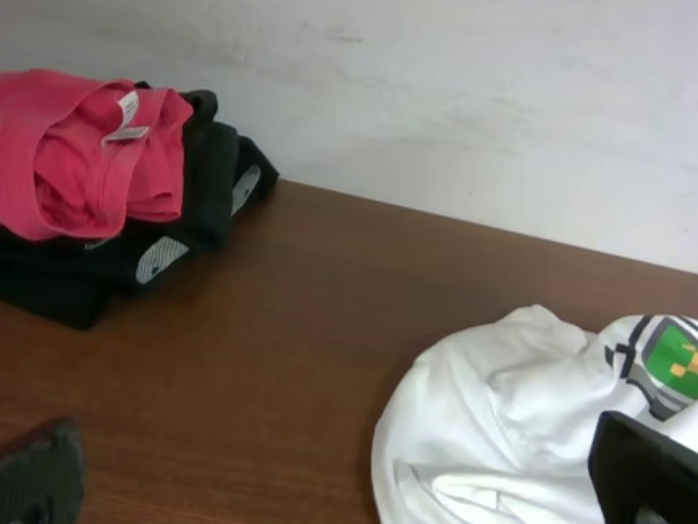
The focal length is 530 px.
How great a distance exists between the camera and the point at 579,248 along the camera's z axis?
0.651 m

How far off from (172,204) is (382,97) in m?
0.298

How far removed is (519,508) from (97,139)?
1.149 feet

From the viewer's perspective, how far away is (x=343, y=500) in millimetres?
280

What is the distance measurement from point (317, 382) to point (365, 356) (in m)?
0.049

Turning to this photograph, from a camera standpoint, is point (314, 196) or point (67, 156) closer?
point (67, 156)

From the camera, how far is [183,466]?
10.81 inches

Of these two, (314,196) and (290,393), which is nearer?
(290,393)

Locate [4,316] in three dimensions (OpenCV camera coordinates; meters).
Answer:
(-0.225, 0.035, 0.337)

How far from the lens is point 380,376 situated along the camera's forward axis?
14.59 inches

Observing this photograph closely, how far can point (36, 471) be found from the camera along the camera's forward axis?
81 millimetres

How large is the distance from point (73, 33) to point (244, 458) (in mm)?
506

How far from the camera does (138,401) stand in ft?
0.996

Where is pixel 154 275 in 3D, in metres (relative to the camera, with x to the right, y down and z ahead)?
(-0.135, 0.009, 0.360)

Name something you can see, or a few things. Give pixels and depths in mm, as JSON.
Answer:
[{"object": "pale wall", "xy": [550, 94], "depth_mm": 566}, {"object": "red shirt", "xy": [0, 143], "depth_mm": 319}]

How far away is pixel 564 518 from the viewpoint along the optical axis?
0.298 meters

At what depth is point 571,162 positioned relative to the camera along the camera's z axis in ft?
1.976

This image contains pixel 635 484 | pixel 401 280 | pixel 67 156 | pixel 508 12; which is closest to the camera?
pixel 635 484
